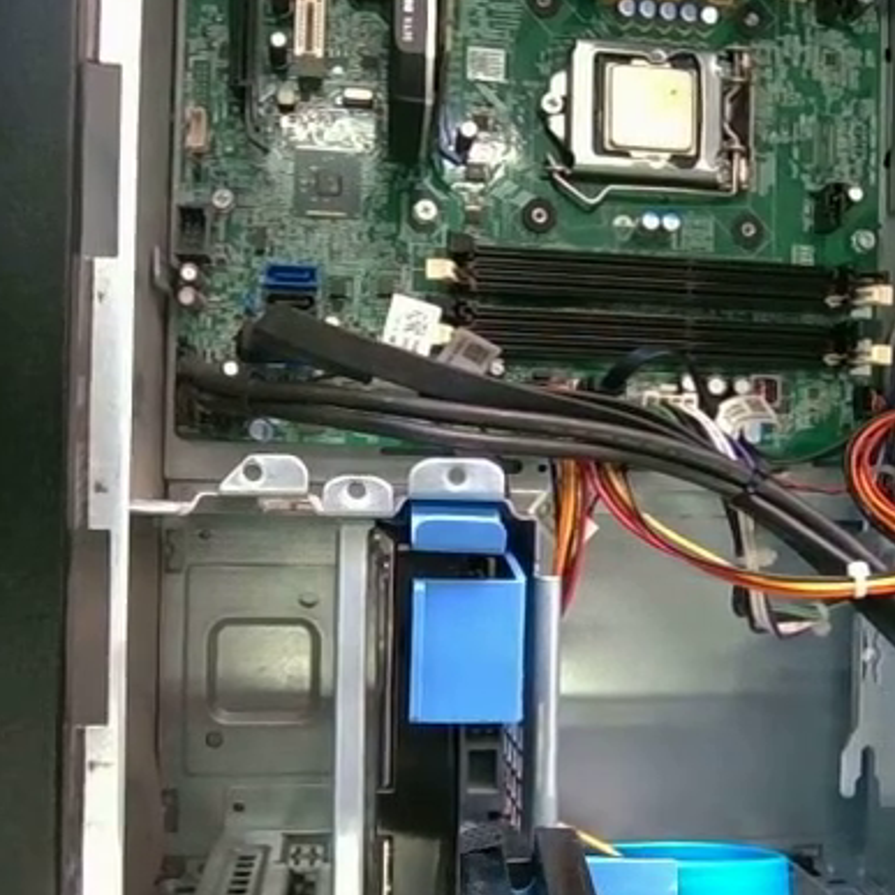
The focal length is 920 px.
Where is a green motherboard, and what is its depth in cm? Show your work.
Position in the image: (292, 179)
Edges: (176, 150), (882, 150)
Apparent size = 882 - 176 = 706 px
Actual size ≈ 24.6 cm
Depth = focal length * actual size / apparent size = 920 * 24.6 / 706 = 32.1 cm
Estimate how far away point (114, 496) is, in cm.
14.8
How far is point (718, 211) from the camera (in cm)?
31.9
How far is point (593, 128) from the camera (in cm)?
30.8
